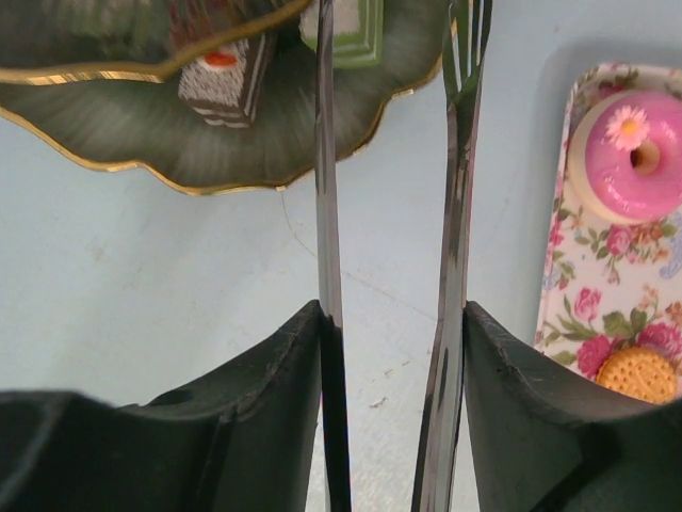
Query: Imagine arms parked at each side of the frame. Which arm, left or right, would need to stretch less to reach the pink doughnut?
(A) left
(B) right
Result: B
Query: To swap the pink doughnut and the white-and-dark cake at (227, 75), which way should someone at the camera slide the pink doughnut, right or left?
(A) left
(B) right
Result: A
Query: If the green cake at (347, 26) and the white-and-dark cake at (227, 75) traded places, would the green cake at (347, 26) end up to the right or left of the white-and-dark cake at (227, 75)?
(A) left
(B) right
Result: A
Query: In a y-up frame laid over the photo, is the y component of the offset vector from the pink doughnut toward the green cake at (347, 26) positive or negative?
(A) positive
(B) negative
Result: A
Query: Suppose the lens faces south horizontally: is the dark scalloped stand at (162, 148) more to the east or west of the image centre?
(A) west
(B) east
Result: B
